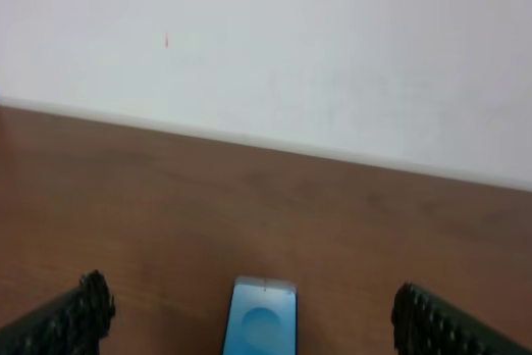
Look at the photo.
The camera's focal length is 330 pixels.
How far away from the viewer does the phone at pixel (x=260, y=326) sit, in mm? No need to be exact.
347 mm
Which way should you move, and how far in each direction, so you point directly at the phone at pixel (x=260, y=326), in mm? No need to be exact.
Right by 9 mm, then down by 215 mm
